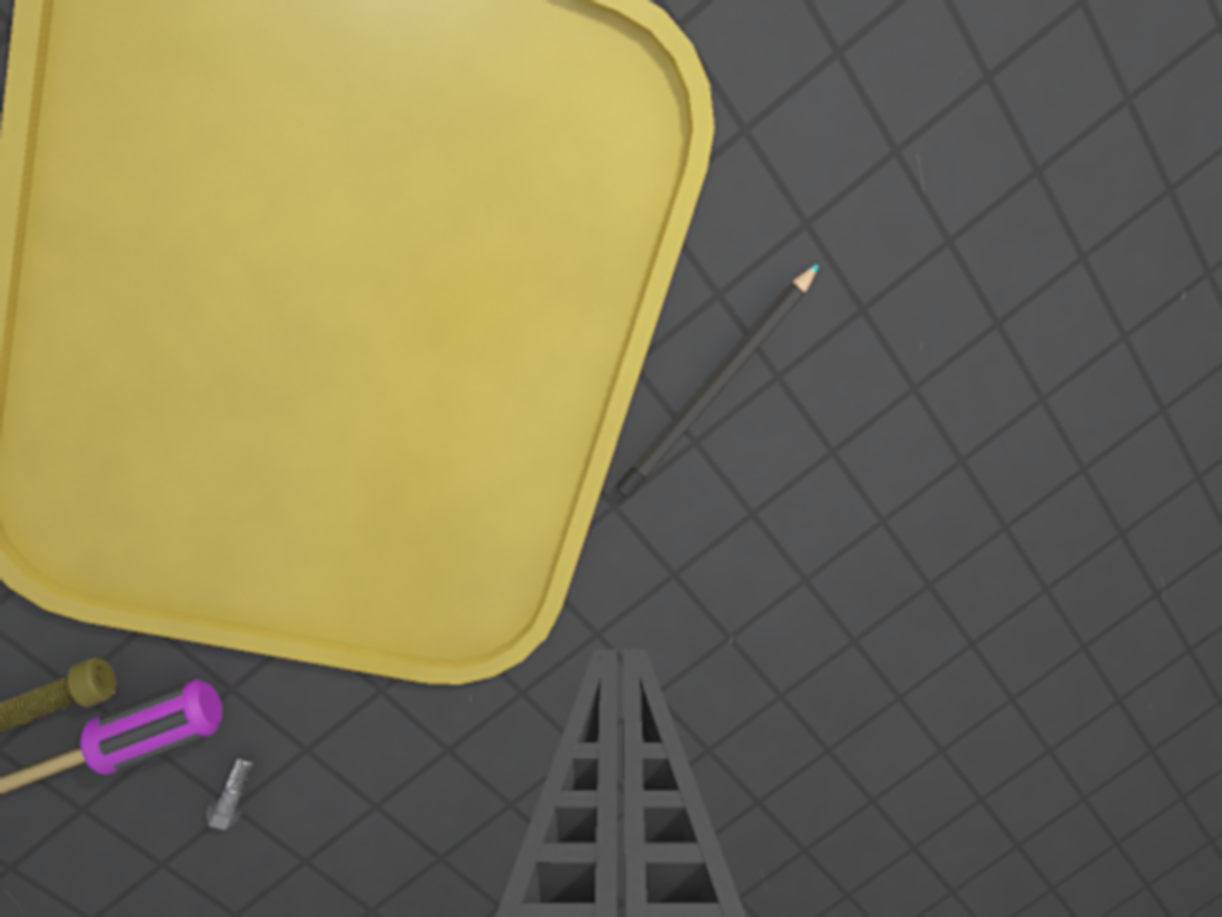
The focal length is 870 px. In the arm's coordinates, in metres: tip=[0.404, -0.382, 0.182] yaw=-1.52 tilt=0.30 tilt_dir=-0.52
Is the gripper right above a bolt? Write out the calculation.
Bolt: at (62, 694)
Going straight down, the gripper lands at: (525, 351)
Offset right in the picture ≈ -0.198 m
Offset up in the picture ≈ -0.133 m
Picture right, in the arm's axes = (cos(yaw), sin(yaw)) = (cos(-1.52), sin(-1.52)) = (0.051, -0.999)
Picture up, in the arm's axes = (-sin(yaw), cos(yaw)) = (0.999, 0.051)
Move = offset right × picture right + offset up × picture up = -0.198 × (0.051, -0.999) + (-0.133) × (0.999, 0.051) = (-0.143, 0.191) m
Target = tip + move = (0.404, -0.382) + (-0.143, 0.191) = (0.261, -0.191) m
Length of the move = √((-0.143)² + 0.191²) = 0.239 m
Lined up (within 0.02 m)? 0.239 ≥ 0.02, so no
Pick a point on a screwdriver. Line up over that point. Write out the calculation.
Screwdriver: at (134, 734)
Going straight down, the gripper lands at: (525, 351)
Offset right in the picture ≈ -0.169 m
Offset up in the picture ≈ -0.149 m
Picture right, in the arm's axes = (cos(yaw), sin(yaw)) = (cos(-1.52), sin(-1.52)) = (0.051, -0.999)
Picture up, in the arm's axes = (-sin(yaw), cos(yaw)) = (0.999, 0.051)
Move = offset right × picture right + offset up × picture up = -0.169 × (0.051, -0.999) + (-0.149) × (0.999, 0.051) = (-0.157, 0.161) m
Target = tip + move = (0.404, -0.382) + (-0.157, 0.161) = (0.247, -0.221) m
Length of the move = √((-0.157)² + 0.161²) = 0.225 m
Lined up already (within 0.02 m)? 0.225 ≥ 0.02, so no
